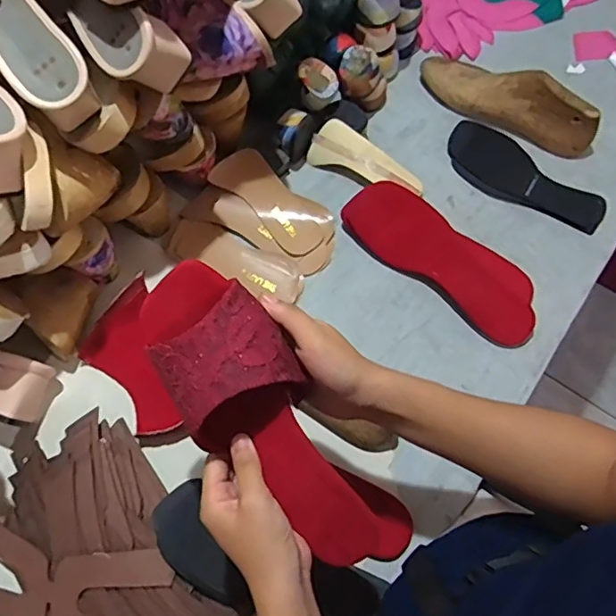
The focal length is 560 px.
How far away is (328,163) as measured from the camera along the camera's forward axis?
28.35 inches

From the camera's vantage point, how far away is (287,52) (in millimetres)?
667

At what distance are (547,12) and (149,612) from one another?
95.0 centimetres

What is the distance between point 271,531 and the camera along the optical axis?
1.222 feet

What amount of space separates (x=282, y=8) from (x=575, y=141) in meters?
0.412

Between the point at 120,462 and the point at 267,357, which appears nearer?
the point at 267,357

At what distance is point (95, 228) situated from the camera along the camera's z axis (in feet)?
1.878

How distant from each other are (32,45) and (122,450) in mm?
369

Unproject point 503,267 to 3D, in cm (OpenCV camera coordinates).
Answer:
(22.5, -4.7, 64.4)

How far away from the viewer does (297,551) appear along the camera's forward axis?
379 mm

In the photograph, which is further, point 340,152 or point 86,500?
point 340,152

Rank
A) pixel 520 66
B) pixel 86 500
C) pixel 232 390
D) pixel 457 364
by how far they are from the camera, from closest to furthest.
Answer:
1. pixel 232 390
2. pixel 86 500
3. pixel 457 364
4. pixel 520 66

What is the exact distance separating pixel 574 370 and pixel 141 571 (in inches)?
49.14

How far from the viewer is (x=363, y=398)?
1.305ft

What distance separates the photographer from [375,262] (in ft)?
2.213

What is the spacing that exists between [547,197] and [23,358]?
0.636m

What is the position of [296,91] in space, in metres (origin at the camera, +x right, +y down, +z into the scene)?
(-0.014, -0.267, 0.690)

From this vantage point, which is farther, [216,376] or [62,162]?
[62,162]

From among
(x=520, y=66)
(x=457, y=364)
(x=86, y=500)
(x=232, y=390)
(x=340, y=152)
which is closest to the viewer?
(x=232, y=390)

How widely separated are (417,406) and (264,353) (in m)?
0.120

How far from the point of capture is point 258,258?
2.181ft

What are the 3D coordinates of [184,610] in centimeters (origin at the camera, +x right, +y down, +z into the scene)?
(-10.8, 26.5, 48.9)

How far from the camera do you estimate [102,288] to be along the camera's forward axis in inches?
25.17
